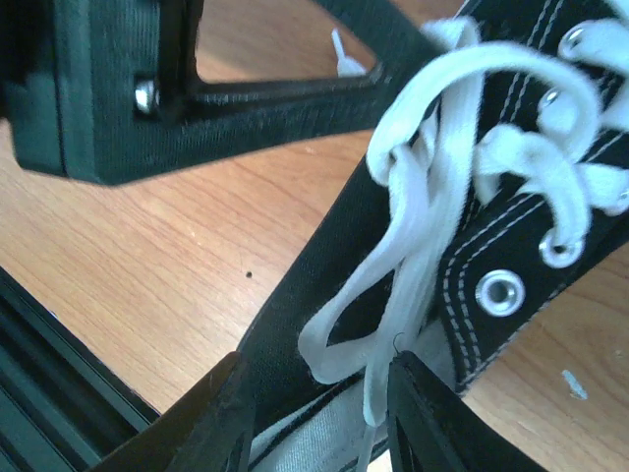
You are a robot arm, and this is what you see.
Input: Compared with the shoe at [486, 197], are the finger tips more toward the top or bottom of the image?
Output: Bottom.
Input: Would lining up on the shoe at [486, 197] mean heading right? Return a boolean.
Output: True
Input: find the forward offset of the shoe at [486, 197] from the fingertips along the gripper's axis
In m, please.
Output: 0.021 meters.
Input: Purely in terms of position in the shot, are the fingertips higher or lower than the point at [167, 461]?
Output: Higher.
